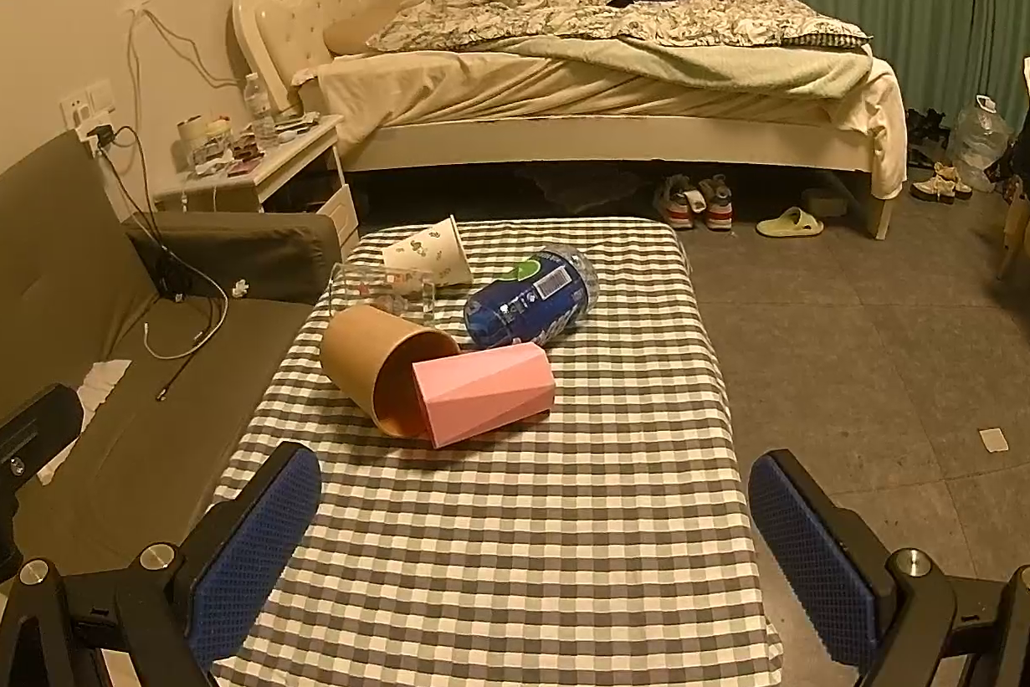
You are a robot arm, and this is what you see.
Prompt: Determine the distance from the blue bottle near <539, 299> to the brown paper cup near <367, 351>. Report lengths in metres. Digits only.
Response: 0.145

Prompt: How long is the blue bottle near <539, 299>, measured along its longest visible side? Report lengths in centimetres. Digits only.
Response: 12.3

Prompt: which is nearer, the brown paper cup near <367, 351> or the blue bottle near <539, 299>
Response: brown paper cup

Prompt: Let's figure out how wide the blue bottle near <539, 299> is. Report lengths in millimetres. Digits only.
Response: 68

